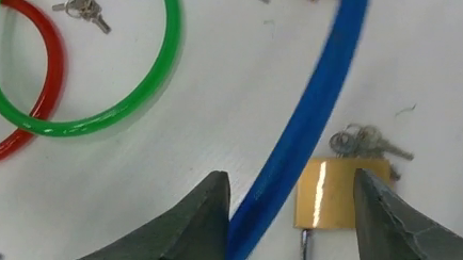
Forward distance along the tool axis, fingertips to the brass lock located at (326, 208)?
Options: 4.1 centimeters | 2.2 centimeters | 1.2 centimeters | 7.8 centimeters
7.8 centimeters
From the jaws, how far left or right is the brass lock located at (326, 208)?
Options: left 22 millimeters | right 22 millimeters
right 22 millimeters
